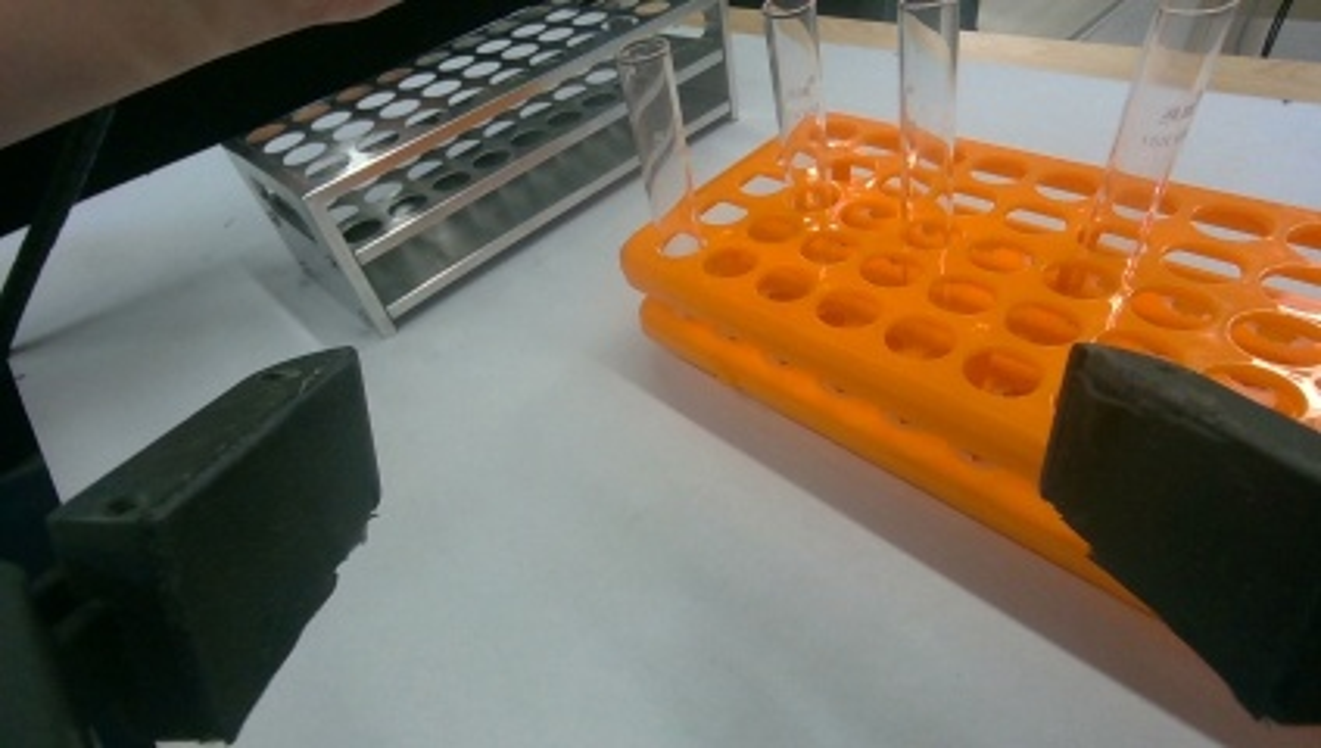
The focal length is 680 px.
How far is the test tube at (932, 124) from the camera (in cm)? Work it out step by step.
Actual span ≈ 1.4 cm
Opposite edges: (901, 124), (954, 124)
Apparent span = 954 - 901 = 53 px
Depth = focal length × actual span / apparent span = 680 × 1.4 / 53 = 18.0 cm
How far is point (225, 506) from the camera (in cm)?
6.1
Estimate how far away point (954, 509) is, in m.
0.188
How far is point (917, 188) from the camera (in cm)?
20.7
